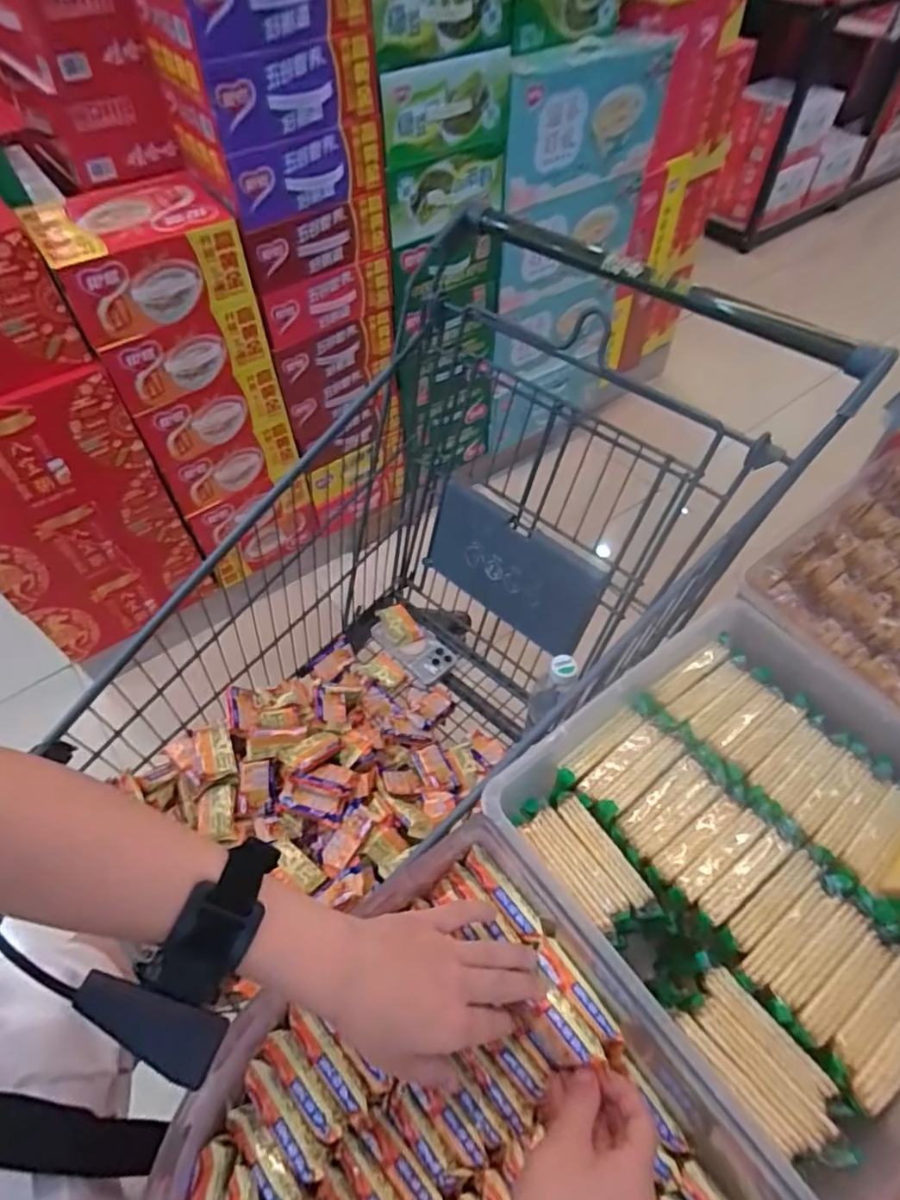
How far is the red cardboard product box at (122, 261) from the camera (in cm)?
97.9
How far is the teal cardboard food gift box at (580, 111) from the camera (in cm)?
121.5
